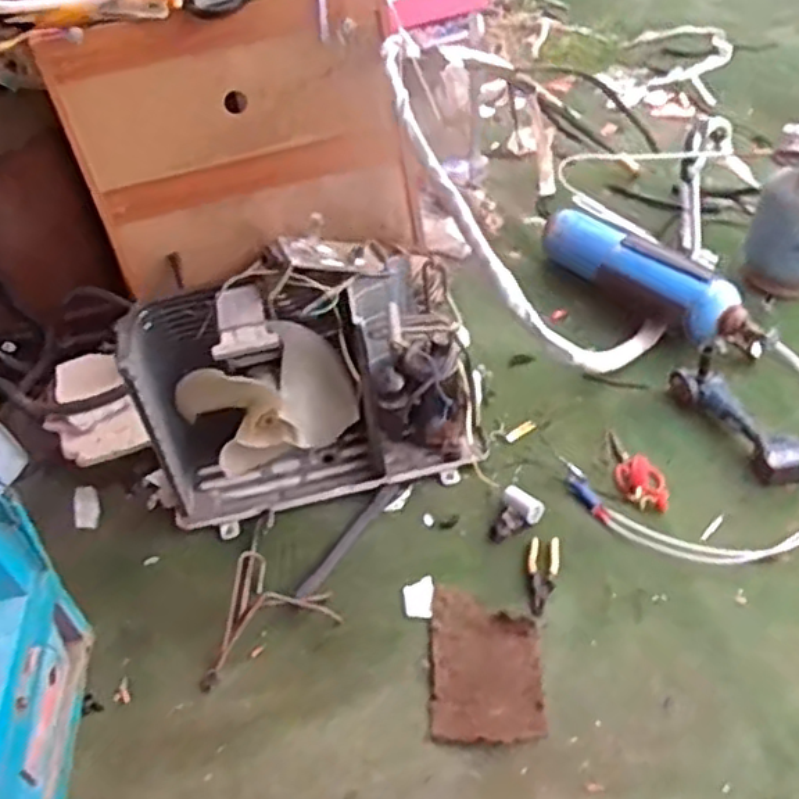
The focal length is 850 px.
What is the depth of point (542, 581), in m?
1.82
